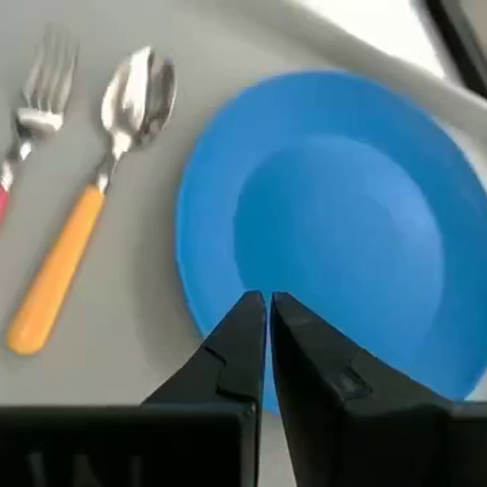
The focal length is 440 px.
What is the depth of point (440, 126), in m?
0.33
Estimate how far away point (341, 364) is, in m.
0.07
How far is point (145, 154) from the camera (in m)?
0.27
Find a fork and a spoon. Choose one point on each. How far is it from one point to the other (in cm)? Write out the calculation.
Fork: pixel (39, 114), depth ≈ 25.4 cm
Spoon: pixel (138, 99), depth ≈ 26.6 cm
Gap in the image plane ≈ 5.6 cm
Depth gap = 26.6 - 25.4 = 1.2 cm
Distance = sqrt(gap in the image plane^2 + depth gap^2) = sqrt(5.6^2 + 1.2^2) = 5.7 cm
